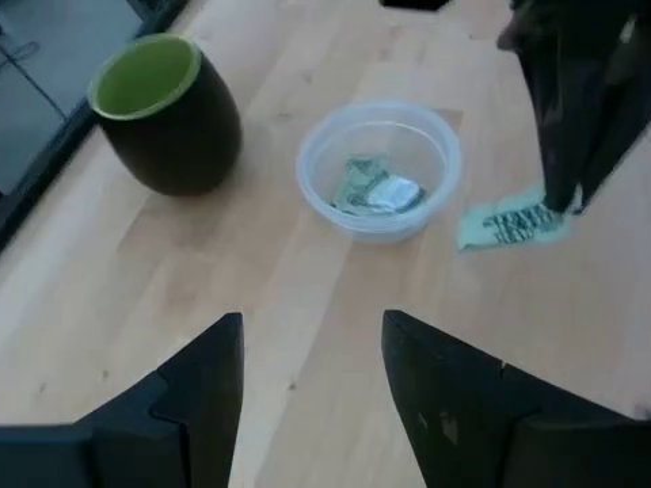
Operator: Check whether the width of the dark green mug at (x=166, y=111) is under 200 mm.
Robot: Yep.
